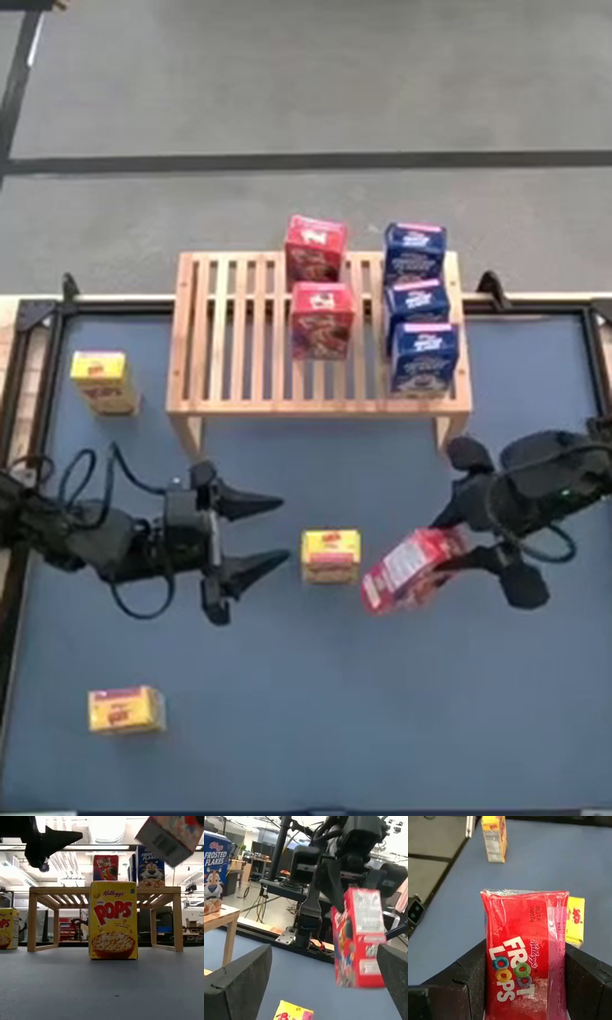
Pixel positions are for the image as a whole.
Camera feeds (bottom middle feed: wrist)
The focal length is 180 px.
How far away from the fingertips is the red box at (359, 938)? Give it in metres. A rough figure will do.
0.11m.
